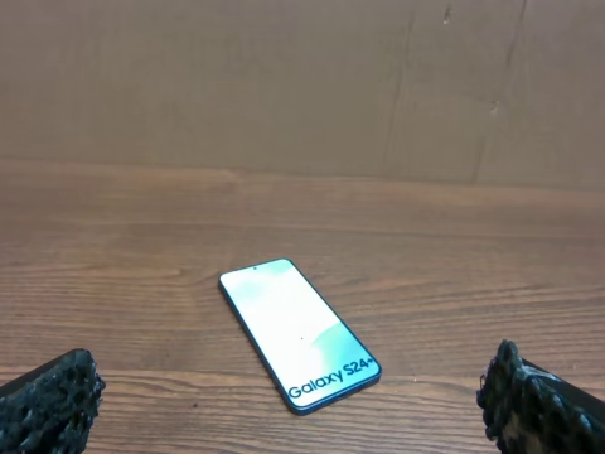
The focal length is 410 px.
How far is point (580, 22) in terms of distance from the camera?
0.534 metres

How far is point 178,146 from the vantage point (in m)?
0.587

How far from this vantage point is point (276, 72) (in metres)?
0.545

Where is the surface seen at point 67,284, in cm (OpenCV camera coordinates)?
(-21.2, 5.2, 36.5)

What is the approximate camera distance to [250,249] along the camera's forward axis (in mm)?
434

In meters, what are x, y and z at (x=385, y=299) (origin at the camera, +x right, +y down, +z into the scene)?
(0.076, 0.067, 0.380)

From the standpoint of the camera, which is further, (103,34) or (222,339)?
(103,34)

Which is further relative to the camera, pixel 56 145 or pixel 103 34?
pixel 56 145

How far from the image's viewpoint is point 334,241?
0.459 m

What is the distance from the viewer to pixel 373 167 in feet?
2.023

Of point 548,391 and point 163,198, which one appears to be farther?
point 163,198

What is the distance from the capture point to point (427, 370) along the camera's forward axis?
0.311m

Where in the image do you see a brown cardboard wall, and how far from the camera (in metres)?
(272, 76), 0.547 metres

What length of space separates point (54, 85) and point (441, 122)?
0.533 metres

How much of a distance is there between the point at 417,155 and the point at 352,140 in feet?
0.336

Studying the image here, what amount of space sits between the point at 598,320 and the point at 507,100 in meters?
0.335

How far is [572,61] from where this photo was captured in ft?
1.827

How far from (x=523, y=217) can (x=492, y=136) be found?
134 mm
